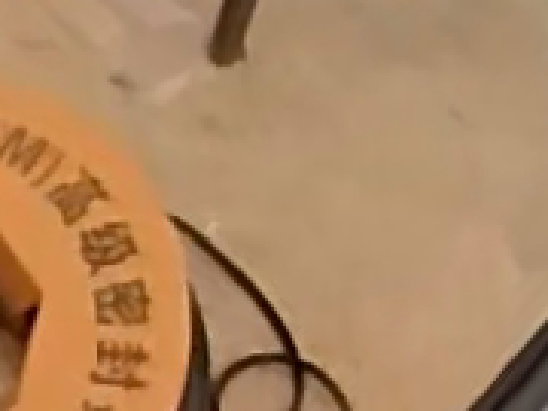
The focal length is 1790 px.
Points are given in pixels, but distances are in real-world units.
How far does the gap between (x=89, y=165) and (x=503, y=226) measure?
35.5 cm

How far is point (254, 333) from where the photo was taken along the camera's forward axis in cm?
150.4

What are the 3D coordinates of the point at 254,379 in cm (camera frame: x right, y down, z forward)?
(-1.6, 14.5, 148.9)

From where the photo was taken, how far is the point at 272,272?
1.53 m

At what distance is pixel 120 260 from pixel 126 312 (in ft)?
0.14

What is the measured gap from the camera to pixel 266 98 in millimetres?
1608

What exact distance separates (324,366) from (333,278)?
8.1 cm

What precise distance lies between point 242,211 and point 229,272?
2.35 inches

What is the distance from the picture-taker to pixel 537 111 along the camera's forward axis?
62.02 inches

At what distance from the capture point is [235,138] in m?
1.60

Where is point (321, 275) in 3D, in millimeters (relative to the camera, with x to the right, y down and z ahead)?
(40, 60, 1528)

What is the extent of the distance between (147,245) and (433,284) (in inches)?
10.04

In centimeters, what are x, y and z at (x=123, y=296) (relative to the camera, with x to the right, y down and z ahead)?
(-11.8, 7.1, 139.4)

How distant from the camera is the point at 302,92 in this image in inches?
63.41

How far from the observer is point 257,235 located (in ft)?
5.10

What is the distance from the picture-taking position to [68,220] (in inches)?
55.61

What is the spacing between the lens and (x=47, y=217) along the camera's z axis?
1418 mm
